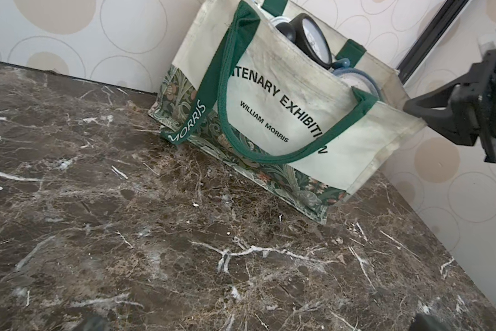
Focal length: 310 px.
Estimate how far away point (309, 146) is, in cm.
41.1
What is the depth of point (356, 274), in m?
0.457
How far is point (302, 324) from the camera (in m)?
0.354
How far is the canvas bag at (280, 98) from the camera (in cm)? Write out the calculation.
Real span ≈ 32.1 cm
Endpoints: (183, 42), (385, 160)
Span in pixels = sqrt((385 - 183)^2 + (160 - 42)^2) = 234 px
Distance = focal length * real span / span in pixels = 310 * 32.1 / 234 = 42.5 cm
